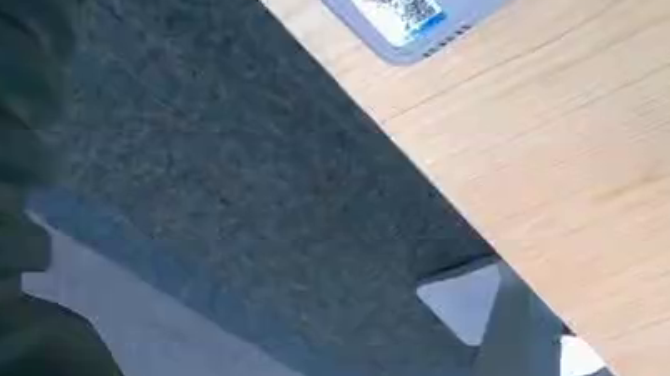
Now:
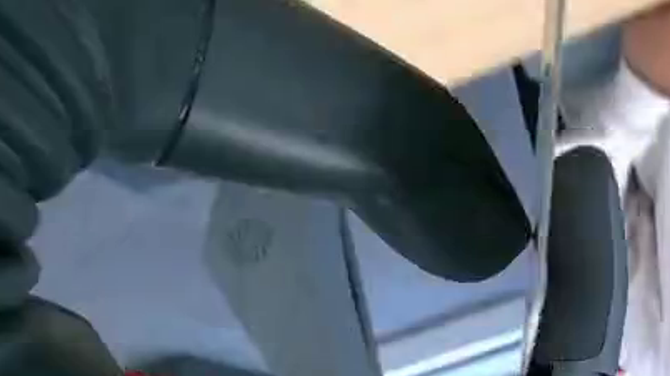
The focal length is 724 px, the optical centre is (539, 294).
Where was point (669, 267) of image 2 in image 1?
out of view
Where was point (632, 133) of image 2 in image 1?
out of view
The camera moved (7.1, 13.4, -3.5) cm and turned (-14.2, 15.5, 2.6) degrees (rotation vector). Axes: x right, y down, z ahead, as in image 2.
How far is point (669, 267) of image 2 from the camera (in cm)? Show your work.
Match in image 1: out of view, so can't triangulate
Depth by eye: about 96.8 cm
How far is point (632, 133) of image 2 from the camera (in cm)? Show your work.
Match in image 1: out of view, so can't triangulate
Depth by eye: about 88.8 cm
